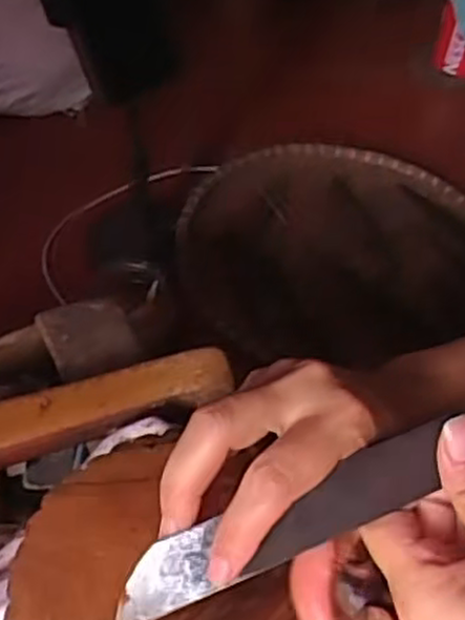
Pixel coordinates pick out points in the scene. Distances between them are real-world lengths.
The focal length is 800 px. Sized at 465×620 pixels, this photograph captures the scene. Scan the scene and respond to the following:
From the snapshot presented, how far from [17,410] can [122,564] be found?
198 mm

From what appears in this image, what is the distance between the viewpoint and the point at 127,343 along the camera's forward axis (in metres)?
0.570

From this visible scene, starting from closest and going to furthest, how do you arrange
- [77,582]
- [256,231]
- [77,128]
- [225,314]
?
1. [77,582]
2. [225,314]
3. [256,231]
4. [77,128]

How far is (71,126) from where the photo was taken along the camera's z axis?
3.245 feet

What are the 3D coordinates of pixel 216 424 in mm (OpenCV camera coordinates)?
(-6, 40, 277)

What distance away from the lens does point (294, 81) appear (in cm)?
96.2

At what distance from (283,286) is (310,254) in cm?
5.6

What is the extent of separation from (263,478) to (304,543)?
3.8cm

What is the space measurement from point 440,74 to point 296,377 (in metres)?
0.843

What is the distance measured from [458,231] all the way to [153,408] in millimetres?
470

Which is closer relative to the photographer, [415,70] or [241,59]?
[241,59]

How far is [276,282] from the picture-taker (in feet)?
2.606

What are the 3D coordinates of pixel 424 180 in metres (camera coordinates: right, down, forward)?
(0.214, -0.143, 0.893)

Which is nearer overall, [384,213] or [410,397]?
[410,397]

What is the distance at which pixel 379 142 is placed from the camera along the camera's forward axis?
3.485 feet

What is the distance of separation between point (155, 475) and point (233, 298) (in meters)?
0.408

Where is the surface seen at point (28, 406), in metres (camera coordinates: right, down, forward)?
(-0.127, 0.061, 0.502)

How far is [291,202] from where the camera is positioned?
861mm

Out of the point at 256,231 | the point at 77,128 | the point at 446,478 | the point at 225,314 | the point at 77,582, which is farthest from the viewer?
the point at 77,128

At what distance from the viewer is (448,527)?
292mm

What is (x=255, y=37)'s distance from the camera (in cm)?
91.4

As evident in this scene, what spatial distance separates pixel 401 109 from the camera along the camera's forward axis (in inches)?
41.03

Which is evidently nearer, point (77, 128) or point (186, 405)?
point (186, 405)
